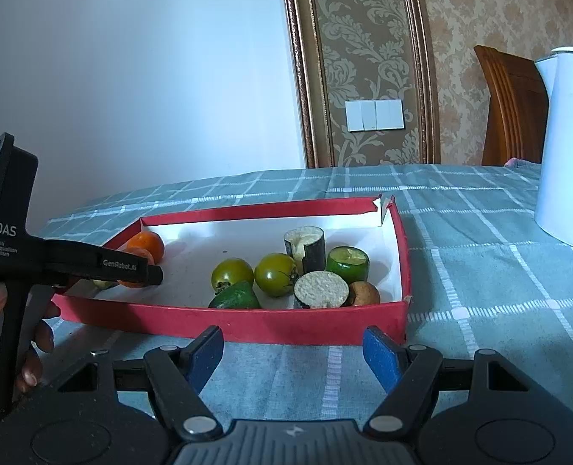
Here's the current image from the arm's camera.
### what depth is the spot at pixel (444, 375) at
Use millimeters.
78

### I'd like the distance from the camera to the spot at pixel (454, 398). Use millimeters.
130

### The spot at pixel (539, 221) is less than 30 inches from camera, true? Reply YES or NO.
YES.

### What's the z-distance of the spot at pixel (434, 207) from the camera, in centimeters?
39.4

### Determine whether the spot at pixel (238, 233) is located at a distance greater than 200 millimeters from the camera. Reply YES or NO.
YES.

